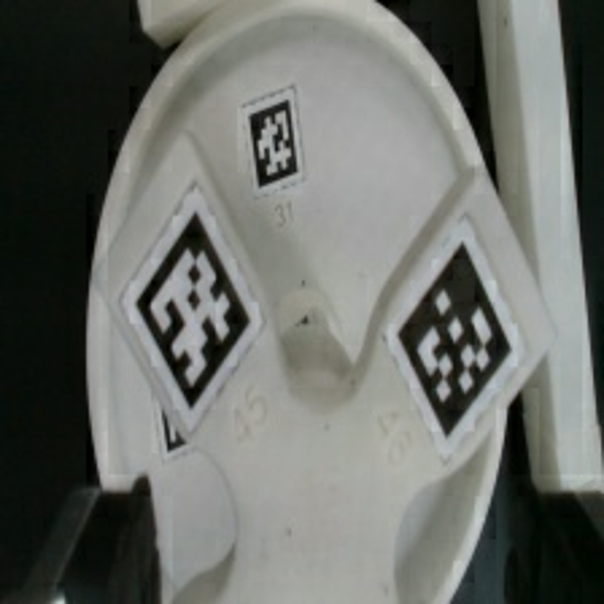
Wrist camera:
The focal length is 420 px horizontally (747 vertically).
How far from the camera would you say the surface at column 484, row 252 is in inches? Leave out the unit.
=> 4.1
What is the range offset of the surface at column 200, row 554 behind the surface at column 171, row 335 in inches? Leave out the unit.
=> 4.8
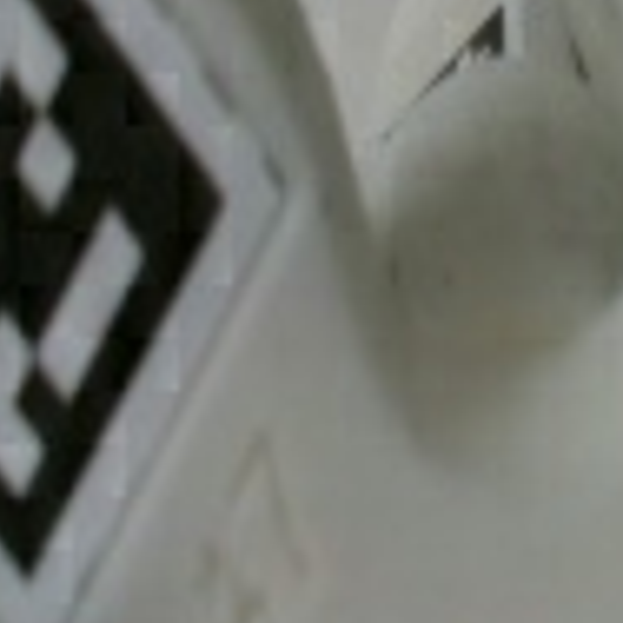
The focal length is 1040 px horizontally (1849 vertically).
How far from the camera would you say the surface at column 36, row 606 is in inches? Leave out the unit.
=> 2.8
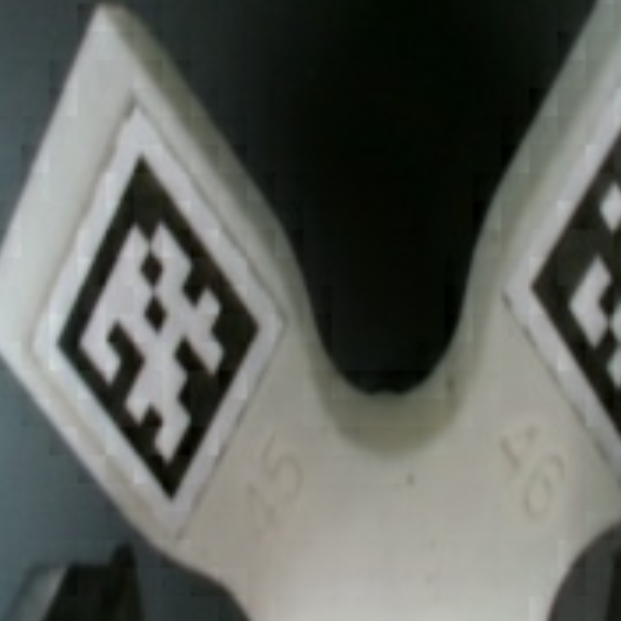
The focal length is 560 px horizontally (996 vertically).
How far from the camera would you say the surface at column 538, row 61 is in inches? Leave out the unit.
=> 4.1
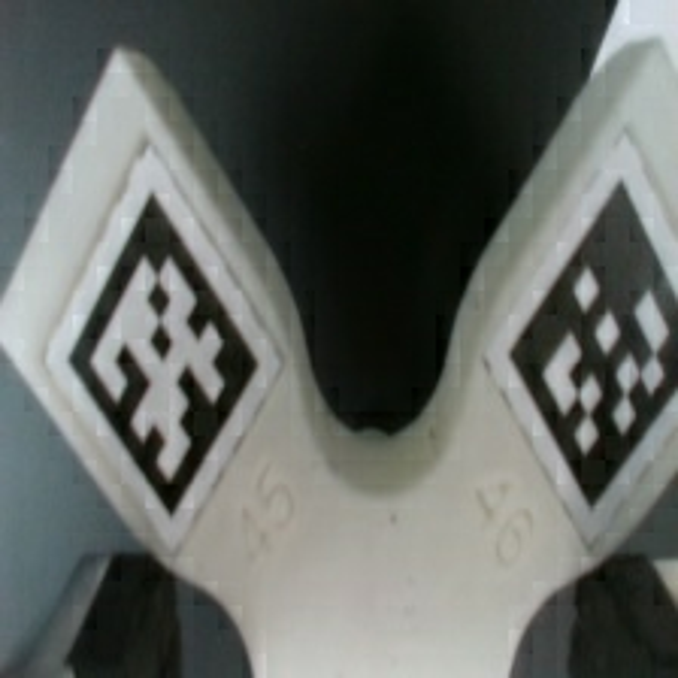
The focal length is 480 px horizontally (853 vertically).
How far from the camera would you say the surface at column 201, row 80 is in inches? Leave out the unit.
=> 4.0
